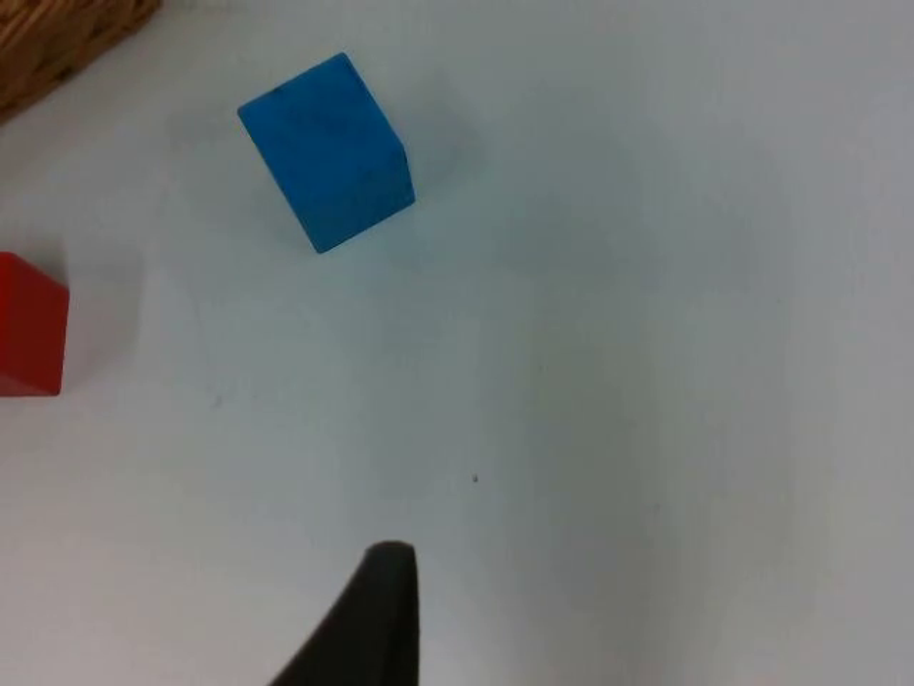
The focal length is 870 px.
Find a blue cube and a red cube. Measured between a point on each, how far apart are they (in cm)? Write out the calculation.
Blue cube: at (330, 150), depth ≈ 34.2 cm
Red cube: at (27, 345), depth ≈ 34.6 cm
Offset across the image ≈ 14.2 cm
Depth offset = 34.6 - 34.2 = 0.4 cm
Straight-line distance = sqrt(offset across the image^2 + depth offset^2) = sqrt(14.2^2 + 0.4^2) = 14.2 cm
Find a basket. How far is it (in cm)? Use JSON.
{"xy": [59, 45], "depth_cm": 37.6}
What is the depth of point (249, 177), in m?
0.394
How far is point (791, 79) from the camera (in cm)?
39.6
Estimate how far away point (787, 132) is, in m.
0.389
